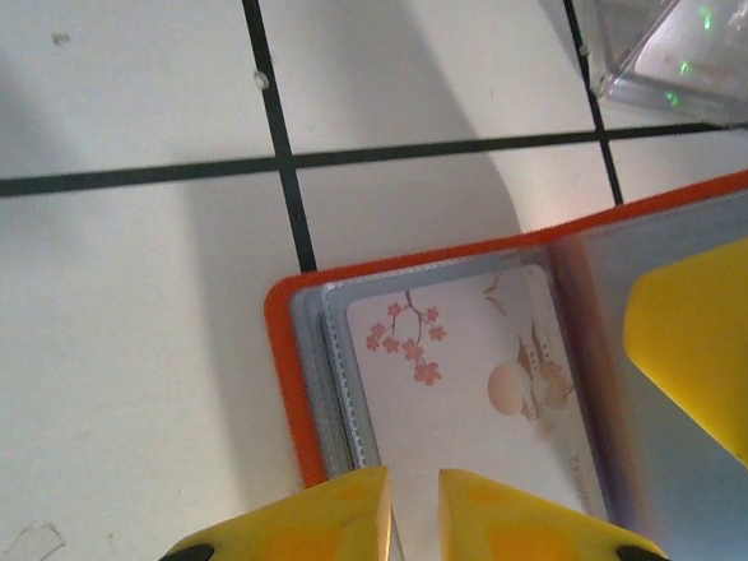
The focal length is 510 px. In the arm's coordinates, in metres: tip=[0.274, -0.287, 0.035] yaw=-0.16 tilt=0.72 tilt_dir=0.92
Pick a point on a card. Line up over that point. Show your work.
Card: at (468, 383)
Where the gripper would land: (371, 472)
Error right in the image ≈ 0.024 m
Error up in the image ≈ 0.021 m
Image right, in the arm's axes = (cos(yaw), sin(yaw)) = (cos(-0.16), sin(-0.16)) = (0.987, -0.159)
Image up, in the arm's axes = (-sin(yaw), cos(yaw)) = (0.159, 0.987)
Move = error right × image right + error up × image up = 0.024 × (0.987, -0.159) + 0.021 × (0.159, 0.987) = (0.027, 0.017) m
Goal = tip + move = (0.274, -0.287) + (0.027, 0.017) = (0.301, -0.270) m
Distance to move = √(0.027² + 0.017²) = 0.032 m
Lined up before moving (within 0.02 m)? 0.032 ≥ 0.02, so no
